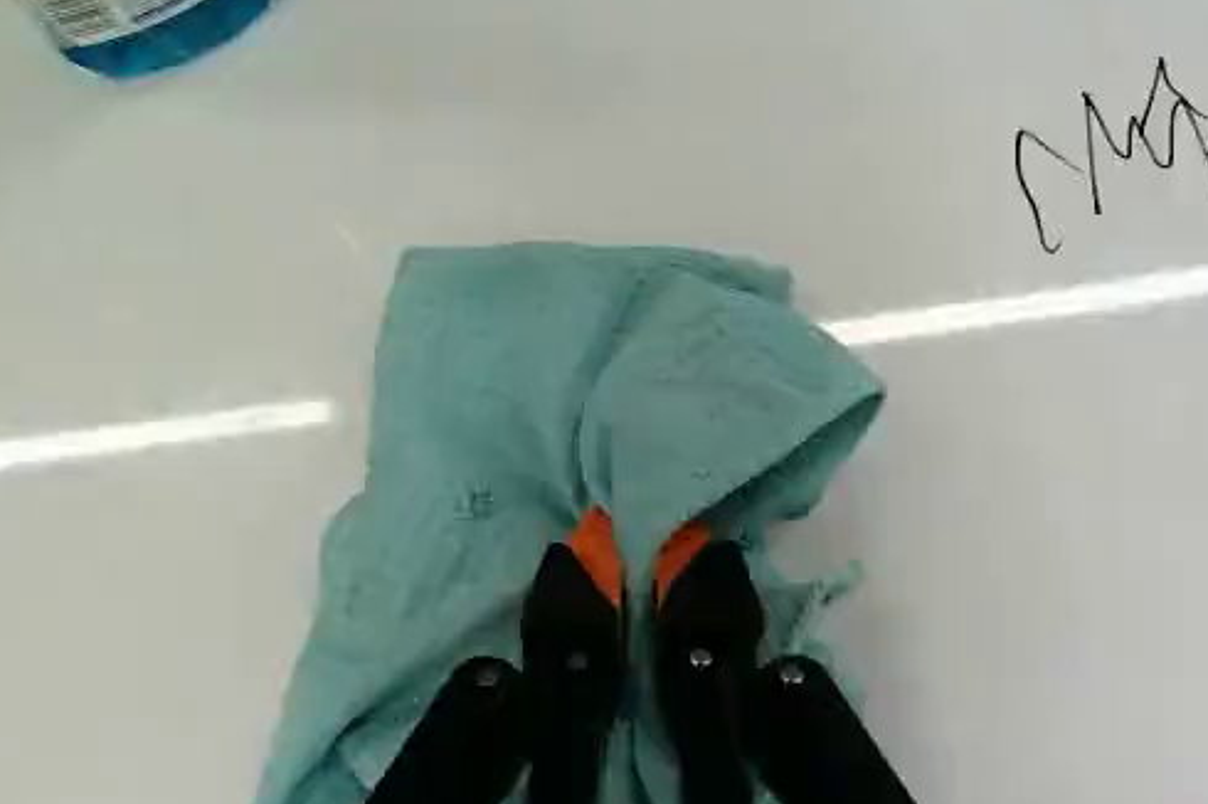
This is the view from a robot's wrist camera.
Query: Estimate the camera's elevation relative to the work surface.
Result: Approximately 21.8cm.
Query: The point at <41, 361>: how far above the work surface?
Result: Approximately 0.0cm.
